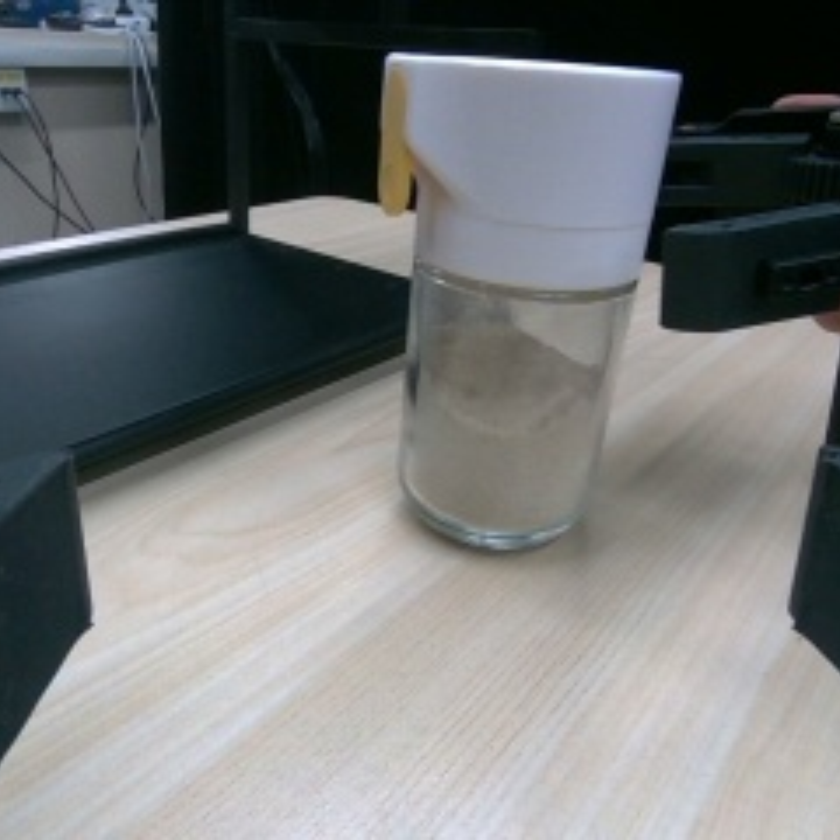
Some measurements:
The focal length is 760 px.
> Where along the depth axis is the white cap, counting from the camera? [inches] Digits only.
7
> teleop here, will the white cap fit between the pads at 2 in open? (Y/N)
N
